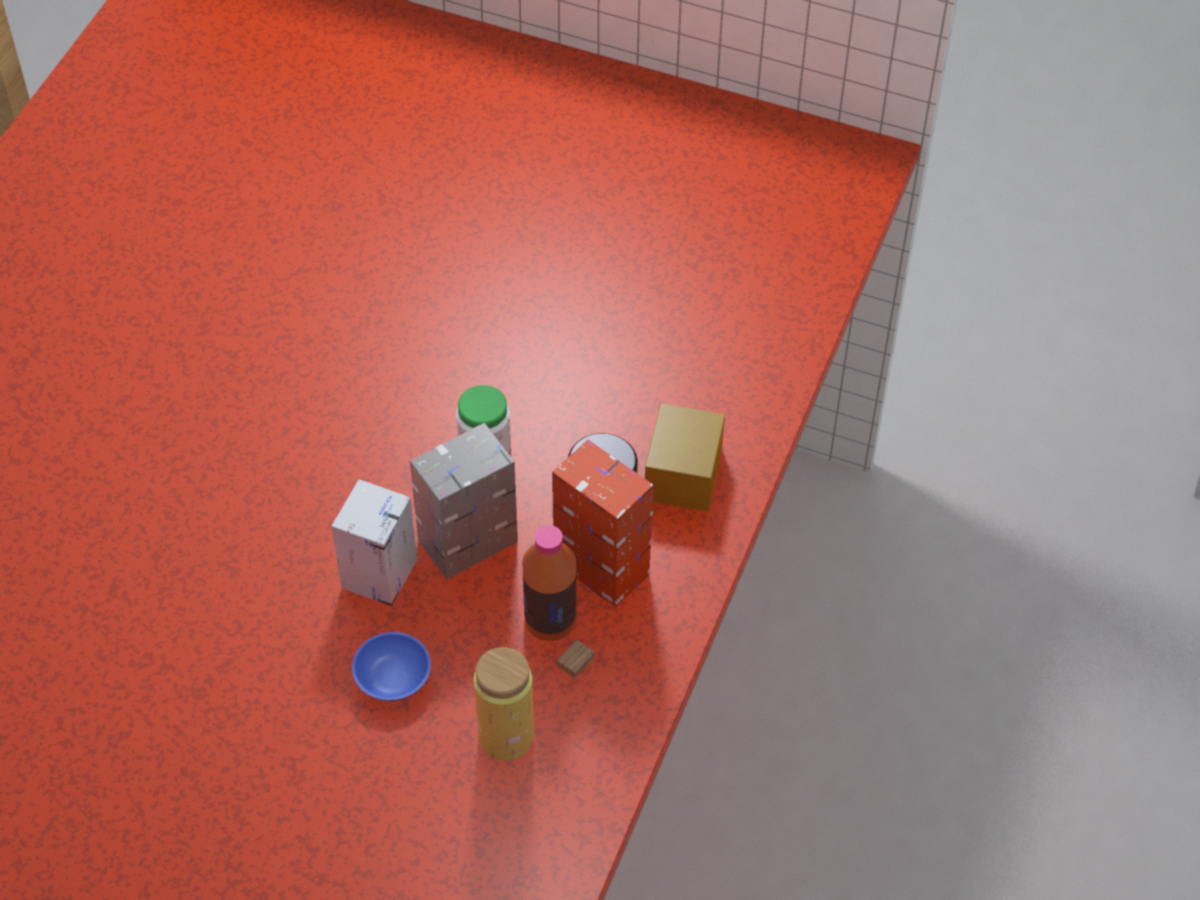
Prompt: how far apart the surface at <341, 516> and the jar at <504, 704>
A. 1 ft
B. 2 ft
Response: A

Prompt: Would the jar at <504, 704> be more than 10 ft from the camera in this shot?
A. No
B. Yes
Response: A

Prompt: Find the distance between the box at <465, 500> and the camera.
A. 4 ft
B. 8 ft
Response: B

